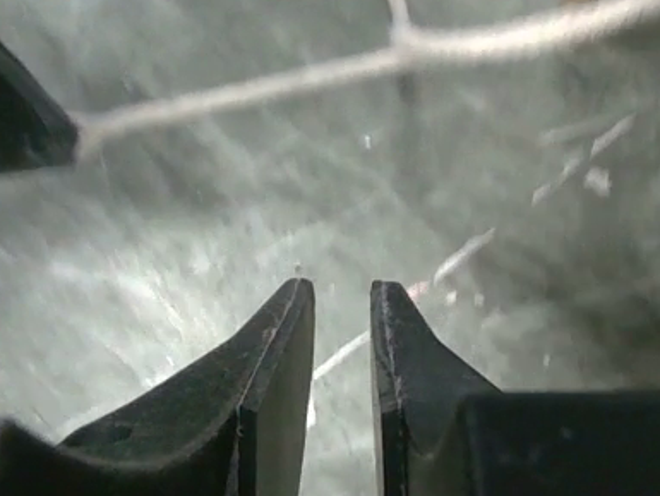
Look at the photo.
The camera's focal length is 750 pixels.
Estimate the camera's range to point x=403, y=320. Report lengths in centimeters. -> 11.7 centimeters
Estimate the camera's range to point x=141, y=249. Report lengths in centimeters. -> 26.2 centimeters
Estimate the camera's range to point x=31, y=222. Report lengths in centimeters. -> 26.9 centimeters
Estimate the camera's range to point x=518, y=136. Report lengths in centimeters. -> 24.0 centimeters
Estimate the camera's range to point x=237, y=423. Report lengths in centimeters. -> 8.0 centimeters
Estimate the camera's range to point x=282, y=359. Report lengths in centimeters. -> 10.6 centimeters
